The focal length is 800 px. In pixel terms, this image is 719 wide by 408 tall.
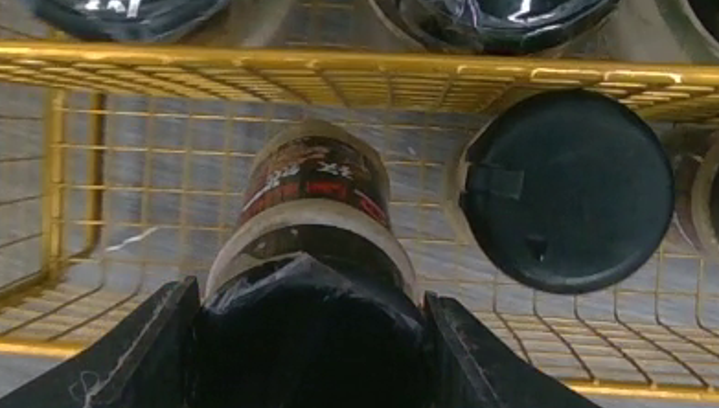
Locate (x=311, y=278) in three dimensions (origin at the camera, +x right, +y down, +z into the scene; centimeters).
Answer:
(-0.7, 1.1, 12.2)

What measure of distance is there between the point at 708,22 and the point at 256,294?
105 mm

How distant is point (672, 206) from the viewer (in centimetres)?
15.8

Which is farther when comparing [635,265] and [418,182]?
[418,182]

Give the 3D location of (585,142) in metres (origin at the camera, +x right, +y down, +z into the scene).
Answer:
(0.044, -0.012, 0.157)

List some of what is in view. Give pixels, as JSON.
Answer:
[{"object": "yellow wire rack", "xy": [427, 78]}]

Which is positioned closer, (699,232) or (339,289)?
(339,289)

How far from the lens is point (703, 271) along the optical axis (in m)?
0.300

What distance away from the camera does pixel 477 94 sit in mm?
178

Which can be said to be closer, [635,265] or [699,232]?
[635,265]

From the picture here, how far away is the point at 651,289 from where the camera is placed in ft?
0.990

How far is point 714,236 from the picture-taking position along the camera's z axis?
0.585 feet

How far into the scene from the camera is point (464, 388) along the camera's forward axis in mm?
104

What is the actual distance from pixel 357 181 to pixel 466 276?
14.4 centimetres

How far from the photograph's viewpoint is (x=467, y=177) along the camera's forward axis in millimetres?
164

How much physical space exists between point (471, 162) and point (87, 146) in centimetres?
18.9

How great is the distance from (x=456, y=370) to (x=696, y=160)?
116mm

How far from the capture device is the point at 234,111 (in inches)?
11.78
